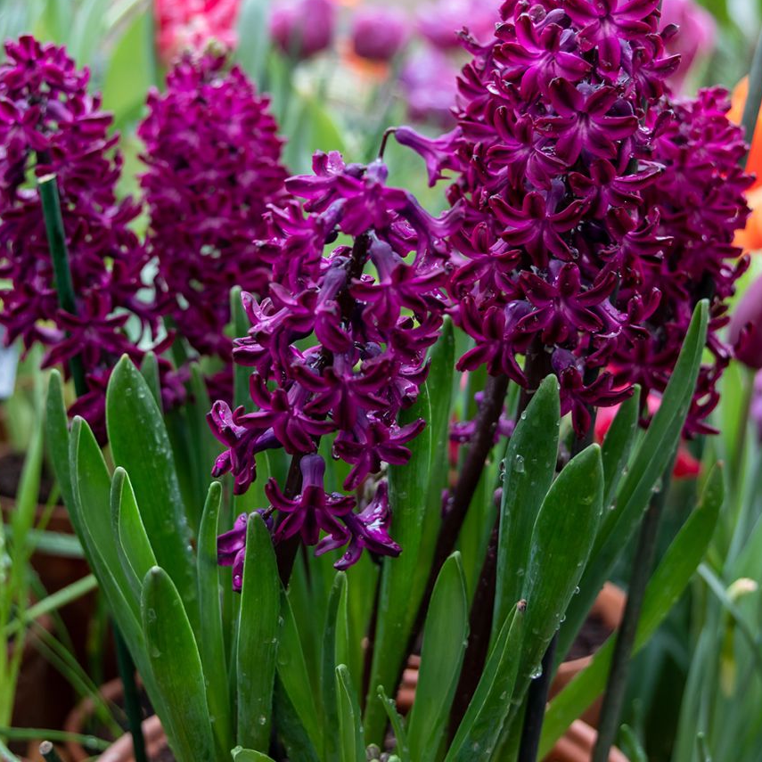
Q: I'd like to know the distance between the strap-shaped green leaf at 640,474 and the green leaf at 411,528. A rough figure will do. Tell me briefly.
A: About 64 mm apart.
Q: Compute the depth of the green leaf at 411,528 in camera coordinates. A rough figure will do. Tell me briefly.
A: Close to 421 mm.
Q: Estimate depth: the spot at pixel 324,376. A rough figure will do. Answer in a sentence.
A: It's about 371 mm away.
Q: What distance separates the spot at pixel 532,217 from the camera? A rough figure will do. Answer in a sentence.
A: That's 378 mm.
Q: Depth to the spot at pixel 107,144, please. A rough figure will do. Answer in a sentence.
A: It's 438 mm away.
Q: Tell me the distance from the camera to the strap-shaped green leaf at 640,474. A rough figure will do. Answer in a sentence.
A: It's 433 mm away.
